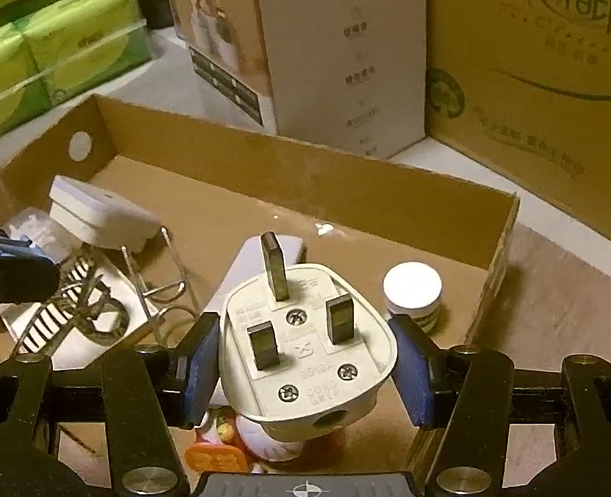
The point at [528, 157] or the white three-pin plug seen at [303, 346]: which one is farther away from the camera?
The point at [528, 157]
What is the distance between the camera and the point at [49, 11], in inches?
19.5 in
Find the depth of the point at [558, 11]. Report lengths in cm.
26.3 cm
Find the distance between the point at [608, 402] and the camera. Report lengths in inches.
3.1 in
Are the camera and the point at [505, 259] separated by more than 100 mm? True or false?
True
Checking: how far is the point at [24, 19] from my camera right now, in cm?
49.6 cm
